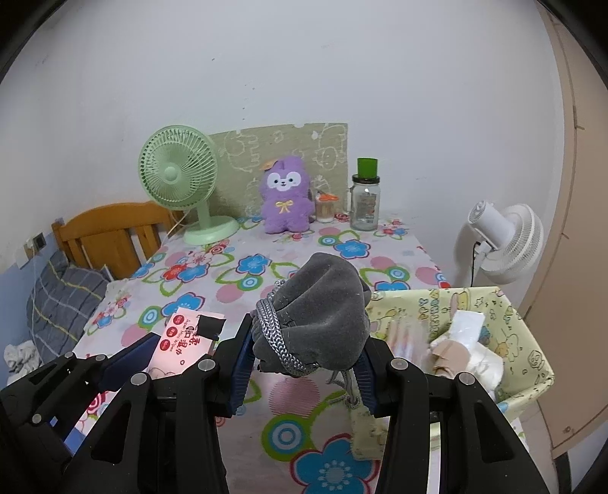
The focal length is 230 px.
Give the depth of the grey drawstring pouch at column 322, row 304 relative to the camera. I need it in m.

About 0.093 m

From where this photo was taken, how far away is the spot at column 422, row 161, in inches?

About 24.9 in

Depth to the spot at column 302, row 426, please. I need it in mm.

About 207 mm

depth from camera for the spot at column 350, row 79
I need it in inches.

About 20.5 in

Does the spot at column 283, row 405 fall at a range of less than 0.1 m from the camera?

No

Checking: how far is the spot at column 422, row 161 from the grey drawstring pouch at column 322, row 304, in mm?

About 740 mm

